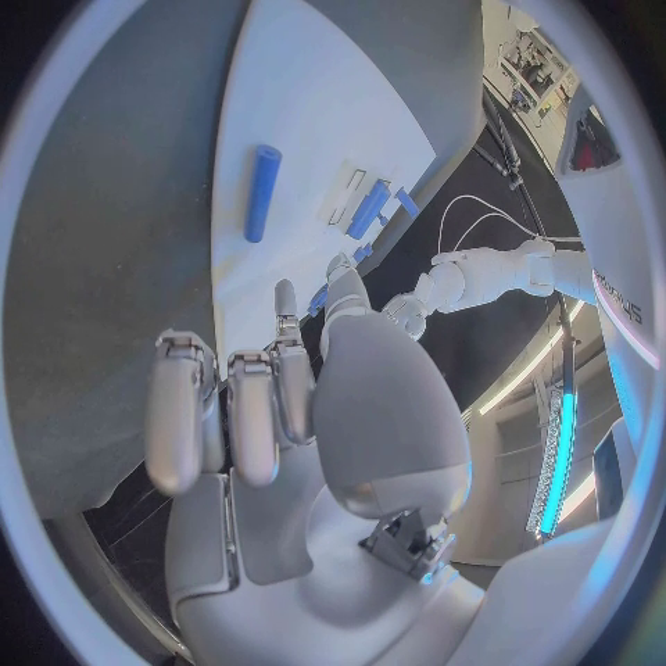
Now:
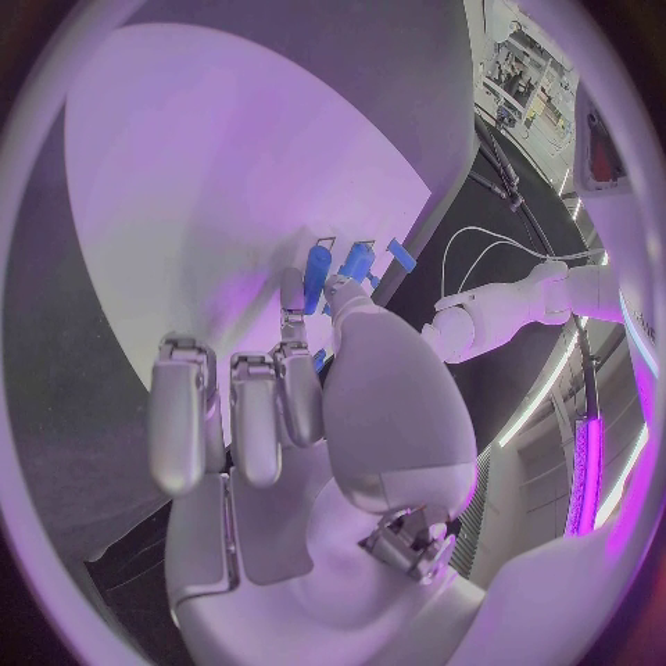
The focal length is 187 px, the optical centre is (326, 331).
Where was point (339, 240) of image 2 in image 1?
[367, 175]
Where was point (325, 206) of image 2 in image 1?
[364, 146]
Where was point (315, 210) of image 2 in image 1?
[358, 147]
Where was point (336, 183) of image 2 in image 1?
[373, 132]
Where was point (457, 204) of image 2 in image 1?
[459, 172]
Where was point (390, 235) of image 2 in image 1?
[400, 183]
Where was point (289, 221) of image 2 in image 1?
[342, 150]
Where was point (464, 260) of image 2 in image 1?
[461, 224]
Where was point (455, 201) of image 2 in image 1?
[458, 169]
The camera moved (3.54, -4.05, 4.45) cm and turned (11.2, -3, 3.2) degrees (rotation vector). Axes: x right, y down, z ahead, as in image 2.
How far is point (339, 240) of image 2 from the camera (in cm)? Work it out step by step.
In image 1: (367, 175)
Lens distortion: too large to triangulate
Estimated depth ≈ 14.9 cm
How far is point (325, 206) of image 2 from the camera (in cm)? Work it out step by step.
In image 1: (364, 146)
Lens distortion: too large to triangulate
Estimated depth ≈ 11.1 cm
